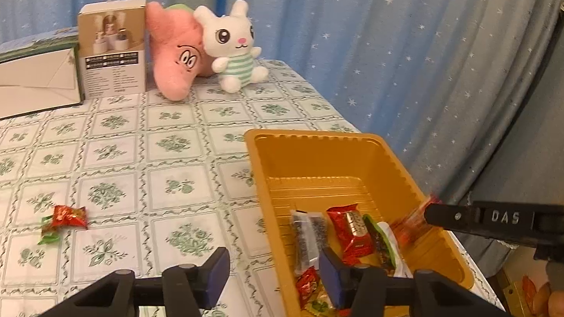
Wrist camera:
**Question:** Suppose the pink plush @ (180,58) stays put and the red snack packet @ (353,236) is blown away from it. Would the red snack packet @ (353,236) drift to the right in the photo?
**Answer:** yes

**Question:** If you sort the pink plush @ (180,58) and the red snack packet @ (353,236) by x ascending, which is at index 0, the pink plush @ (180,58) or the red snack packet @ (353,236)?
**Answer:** the pink plush

